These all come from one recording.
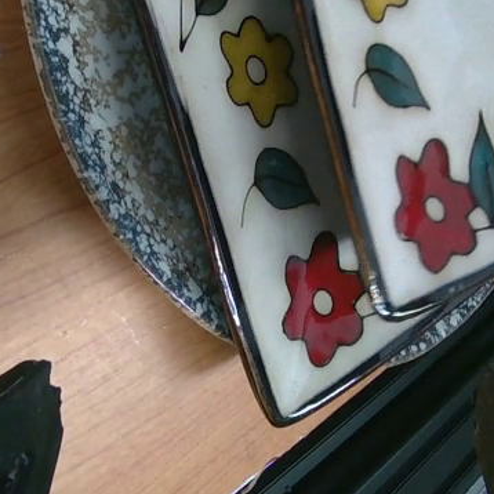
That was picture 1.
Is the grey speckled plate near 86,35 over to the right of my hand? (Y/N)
N
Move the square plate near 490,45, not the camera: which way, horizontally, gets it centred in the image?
left
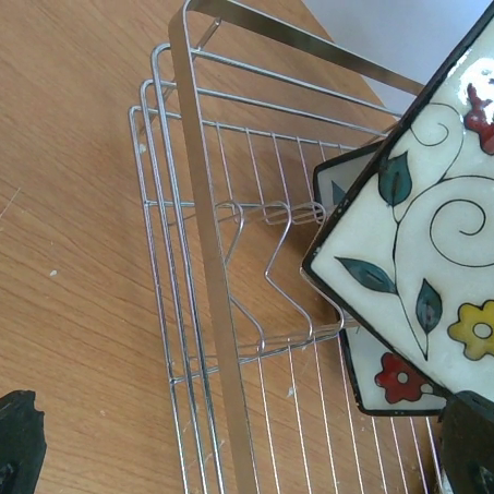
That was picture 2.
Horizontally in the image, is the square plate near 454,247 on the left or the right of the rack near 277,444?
right
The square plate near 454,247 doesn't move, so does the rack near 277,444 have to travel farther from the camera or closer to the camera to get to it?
closer
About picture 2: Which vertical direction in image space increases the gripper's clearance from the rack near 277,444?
up
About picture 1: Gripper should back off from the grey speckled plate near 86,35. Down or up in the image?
down
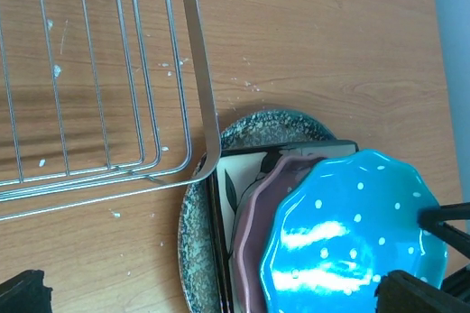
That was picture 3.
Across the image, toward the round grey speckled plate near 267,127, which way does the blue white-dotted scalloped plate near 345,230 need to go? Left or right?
left
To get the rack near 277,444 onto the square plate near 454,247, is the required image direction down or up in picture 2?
up
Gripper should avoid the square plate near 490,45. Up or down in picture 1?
down
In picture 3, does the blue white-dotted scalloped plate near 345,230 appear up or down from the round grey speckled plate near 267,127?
down
